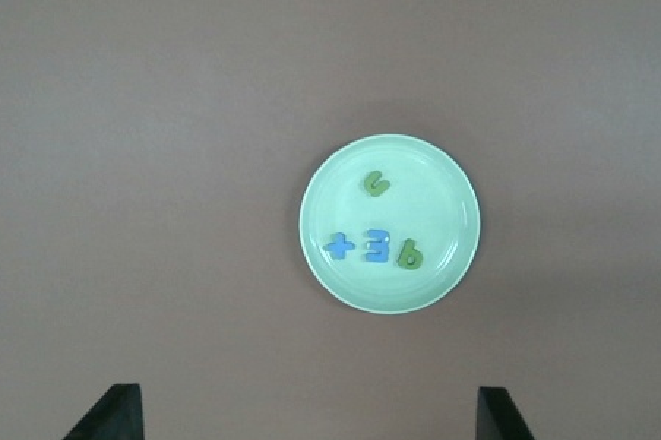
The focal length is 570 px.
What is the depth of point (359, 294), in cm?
64.6
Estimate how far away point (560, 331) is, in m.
0.665
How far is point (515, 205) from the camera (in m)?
0.654
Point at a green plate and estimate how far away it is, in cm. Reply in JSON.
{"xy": [436, 192], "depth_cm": 64.7}
